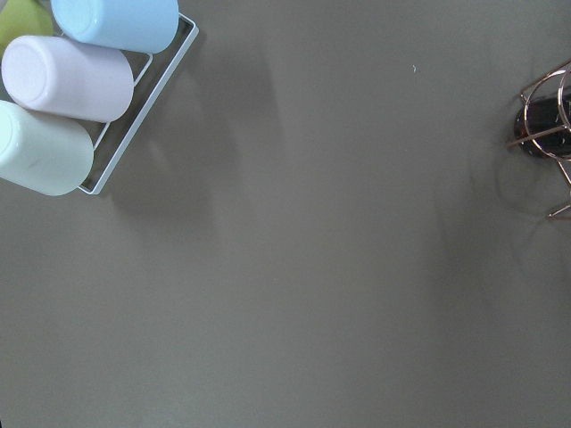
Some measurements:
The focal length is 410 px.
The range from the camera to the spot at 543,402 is 446 mm.
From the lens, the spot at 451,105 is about 452 mm away.
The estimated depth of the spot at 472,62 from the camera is 450 mm.
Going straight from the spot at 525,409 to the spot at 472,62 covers 381 mm.
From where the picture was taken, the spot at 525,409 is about 447 mm away.
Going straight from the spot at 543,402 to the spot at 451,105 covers 337 mm.
